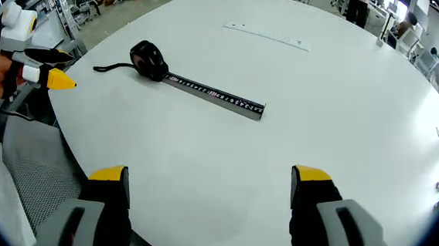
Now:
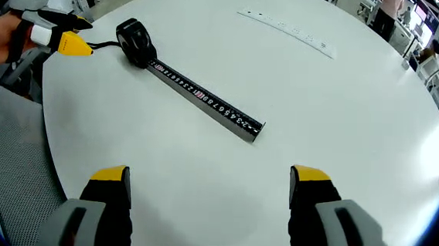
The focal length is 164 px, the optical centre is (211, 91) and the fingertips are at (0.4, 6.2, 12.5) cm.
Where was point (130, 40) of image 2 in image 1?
[147, 59]
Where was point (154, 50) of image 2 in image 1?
[166, 65]
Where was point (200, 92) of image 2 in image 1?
[212, 91]
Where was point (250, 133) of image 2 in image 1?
[257, 113]
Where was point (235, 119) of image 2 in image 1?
[243, 106]
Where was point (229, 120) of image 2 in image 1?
[240, 107]
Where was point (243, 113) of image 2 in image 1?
[248, 100]
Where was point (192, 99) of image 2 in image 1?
[208, 99]
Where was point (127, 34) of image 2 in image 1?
[144, 54]
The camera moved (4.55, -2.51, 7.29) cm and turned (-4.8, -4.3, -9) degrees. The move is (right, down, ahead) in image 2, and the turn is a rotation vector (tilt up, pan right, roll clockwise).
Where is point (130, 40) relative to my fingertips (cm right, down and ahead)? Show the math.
Match in image 1: (147, 59)
Lens distortion: too large to triangulate
Estimated depth ≈ 25.2 cm
Right of the camera ≈ -14.3 cm
Down from the camera ≈ -9.0 cm
Offset = (right, down, depth) - fingertips = (-14.3, -9.0, 25.2) - (0.4, 6.2, 12.5) = (-14.7, -15.2, 12.7) cm
Between the fingers? no
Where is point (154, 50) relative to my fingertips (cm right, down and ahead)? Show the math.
Match in image 1: (166, 65)
Lens distortion: too large to triangulate
Estimated depth ≈ 29.0 cm
Right of the camera ≈ -10.9 cm
Down from the camera ≈ -7.8 cm
Offset = (right, down, depth) - fingertips = (-10.9, -7.8, 29.0) - (0.4, 6.2, 12.5) = (-11.3, -14.0, 16.5) cm
Between the fingers? no
